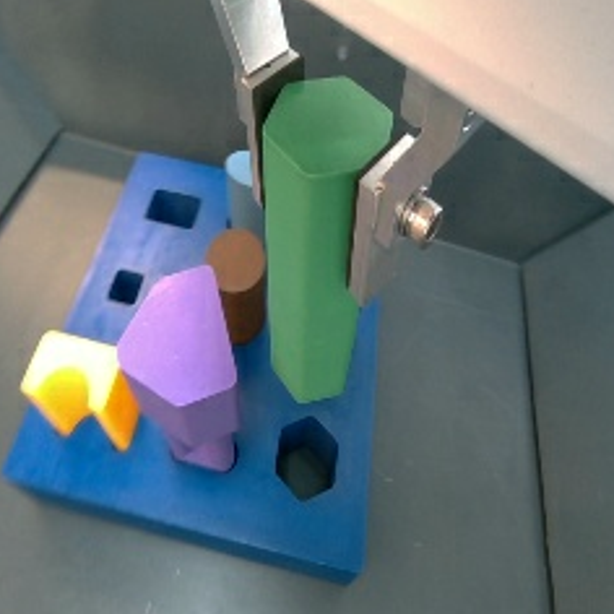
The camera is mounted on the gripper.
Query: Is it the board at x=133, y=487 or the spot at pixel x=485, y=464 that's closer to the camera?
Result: The board at x=133, y=487.
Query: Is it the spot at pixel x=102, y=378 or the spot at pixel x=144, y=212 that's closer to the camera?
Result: The spot at pixel x=102, y=378.
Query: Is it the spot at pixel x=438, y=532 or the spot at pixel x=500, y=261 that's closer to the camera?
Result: The spot at pixel x=438, y=532.
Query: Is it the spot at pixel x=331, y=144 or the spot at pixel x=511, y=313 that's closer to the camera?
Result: The spot at pixel x=331, y=144.
